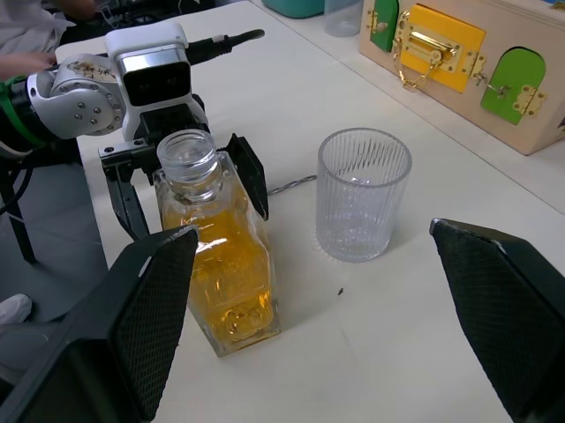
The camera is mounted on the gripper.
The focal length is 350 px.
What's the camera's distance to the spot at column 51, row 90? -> 0.267 m
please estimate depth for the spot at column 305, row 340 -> 0.255 m
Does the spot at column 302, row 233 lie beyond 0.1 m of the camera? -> yes
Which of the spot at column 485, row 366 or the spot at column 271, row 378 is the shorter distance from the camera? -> the spot at column 485, row 366
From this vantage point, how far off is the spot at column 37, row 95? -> 0.261 m
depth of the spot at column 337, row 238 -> 0.287 m
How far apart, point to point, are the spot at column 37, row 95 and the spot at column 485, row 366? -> 0.321 m
